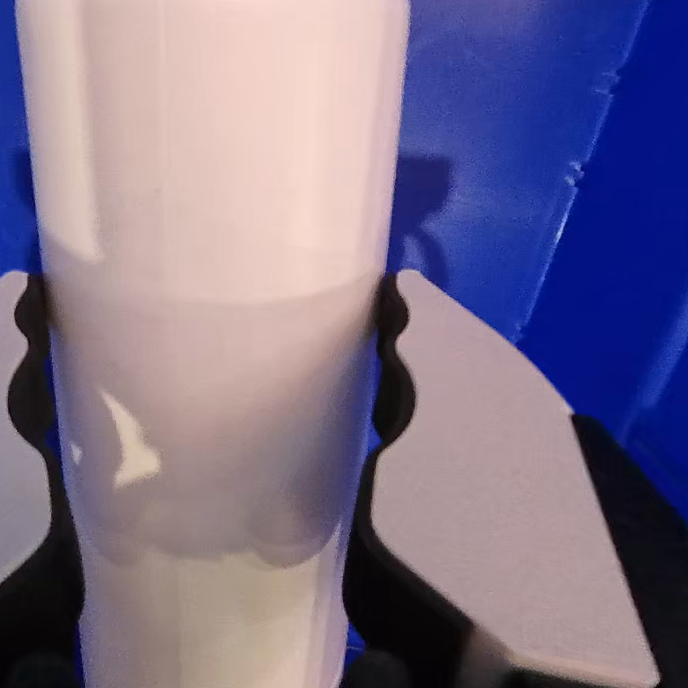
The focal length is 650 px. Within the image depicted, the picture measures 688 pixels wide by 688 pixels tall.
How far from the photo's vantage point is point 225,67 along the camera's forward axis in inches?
3.51

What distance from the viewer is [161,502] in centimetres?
12.4

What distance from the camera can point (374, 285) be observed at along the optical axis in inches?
4.90

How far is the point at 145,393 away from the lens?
0.11 meters

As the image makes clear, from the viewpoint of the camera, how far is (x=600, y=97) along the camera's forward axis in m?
0.17

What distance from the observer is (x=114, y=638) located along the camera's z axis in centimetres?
14.5

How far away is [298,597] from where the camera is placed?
0.474ft

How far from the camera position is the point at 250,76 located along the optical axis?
91 millimetres

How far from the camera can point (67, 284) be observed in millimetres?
109
